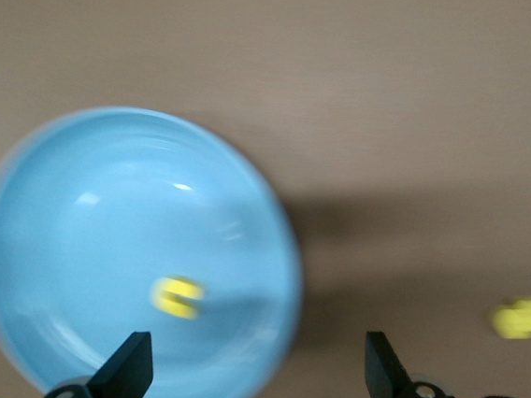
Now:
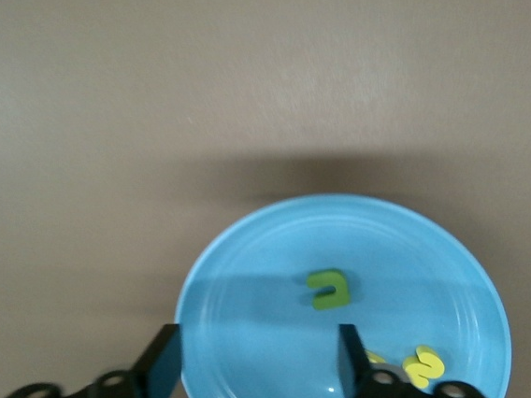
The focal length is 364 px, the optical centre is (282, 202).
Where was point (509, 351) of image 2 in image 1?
[290, 247]
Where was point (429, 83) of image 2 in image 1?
[190, 7]
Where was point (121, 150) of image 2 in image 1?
out of view
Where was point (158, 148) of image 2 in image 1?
out of view
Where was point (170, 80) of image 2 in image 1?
out of view
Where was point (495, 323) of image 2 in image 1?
[274, 221]
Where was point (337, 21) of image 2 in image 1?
out of view
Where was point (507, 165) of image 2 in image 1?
[274, 73]
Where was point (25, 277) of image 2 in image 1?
out of view
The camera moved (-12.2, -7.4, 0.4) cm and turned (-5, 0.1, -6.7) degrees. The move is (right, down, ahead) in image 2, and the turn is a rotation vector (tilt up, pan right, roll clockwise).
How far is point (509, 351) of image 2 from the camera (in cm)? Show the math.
In image 1: (290, 247)
Lens distortion: small
Without the rotation = (290, 247) rotated by (5, -0.1, 6.7) degrees = (286, 216)
Disparity in x = 286 - 509 = -223 px
Pixels from centre = 286 - 282 = 4 px
Depth = (focal length · move right - pixels from centre · move ahead) / disparity = (364 · (-12.2) - 4 · 0.4) / (-223) = (-4440.8 - 1.6) / (-223) = -4442.4 / (-223) = 19.9 cm
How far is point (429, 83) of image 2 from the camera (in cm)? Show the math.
In image 1: (190, 7)
Lens distortion: small
Without the rotation = (190, 7) rotated by (5, -0.1, 6.7) degrees = (211, -46)
Disparity in x = 211 - 429 = -218 px
Pixels from centre = 211 - 282 = -71 px
Depth = (focal length · move right - pixels from centre · move ahead) / disparity = (364 · (-12.2) - (-71) · 0.4) / (-218) = (-4440.8 - (-28.4)) / (-218) = -4412.4 / (-218) = 20.2 cm
